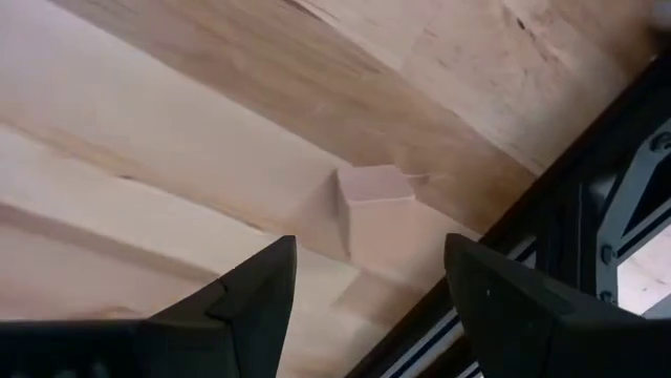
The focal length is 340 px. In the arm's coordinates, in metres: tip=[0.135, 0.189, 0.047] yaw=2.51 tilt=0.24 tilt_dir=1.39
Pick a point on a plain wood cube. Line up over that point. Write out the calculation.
Plain wood cube: at (375, 205)
Where the gripper would land: (351, 160)
Offset right in the picture ~ 0.007 m
Offset up in the picture ~ -0.008 m
Picture right, in the arm's axes = (cos(yaw), sin(yaw)) = (cos(2.51), sin(2.51)) = (-0.807, 0.590)
Picture up, in the arm's axes = (-sin(yaw), cos(yaw)) = (-0.590, -0.807)
Move = offset right * picture right + offset up * picture up = 0.007 * (-0.807, 0.590) + (-0.008) * (-0.590, -0.807) = (-0.001, 0.011) m
Target = tip + move = (0.135, 0.189) + (-0.001, 0.011) = (0.134, 0.200) m
Length of the move = sqrt((-0.001)**2 + 0.011**2) = 0.011 m
Already lined up (within 0.02 m)? 0.011 < 0.02, so yes
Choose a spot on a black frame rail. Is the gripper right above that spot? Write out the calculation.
Black frame rail: at (587, 242)
Where the gripper would land: (351, 160)
Offset right in the picture ~ 0.099 m
Offset up in the picture ~ -0.024 m
Picture right, in the arm's axes = (cos(yaw), sin(yaw)) = (cos(2.51), sin(2.51)) = (-0.807, 0.590)
Picture up, in the arm's axes = (-sin(yaw), cos(yaw)) = (-0.590, -0.807)
Move = offset right * picture right + offset up * picture up = 0.099 * (-0.807, 0.590) + (-0.024) * (-0.590, -0.807) = (-0.066, 0.078) m
Target = tip + move = (0.135, 0.189) + (-0.066, 0.078) = (0.069, 0.267) m
Length of the move = sqrt((-0.066)**2 + 0.078**2) = 0.102 m
Lined up (within 0.02 m)? 0.102 >= 0.02, so no
